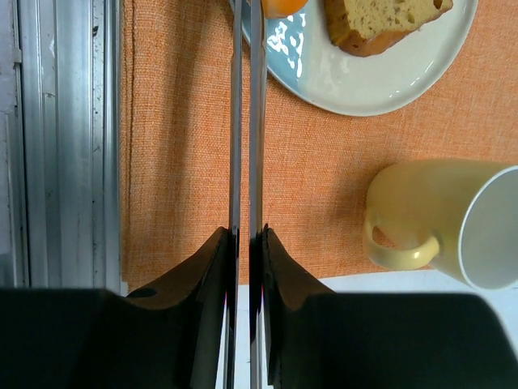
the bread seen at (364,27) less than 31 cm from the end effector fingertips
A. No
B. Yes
B.
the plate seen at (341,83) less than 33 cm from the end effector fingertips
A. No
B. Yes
B.
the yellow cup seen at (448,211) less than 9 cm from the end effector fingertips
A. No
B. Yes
A.
